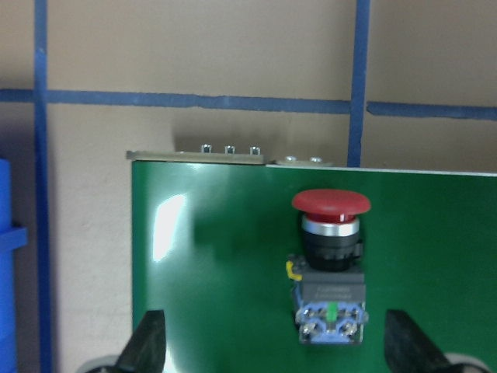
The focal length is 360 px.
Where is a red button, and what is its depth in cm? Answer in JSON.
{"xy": [323, 205], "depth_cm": 20.3}
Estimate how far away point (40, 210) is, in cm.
28.3
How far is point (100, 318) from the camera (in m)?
0.29
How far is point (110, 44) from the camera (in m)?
0.27
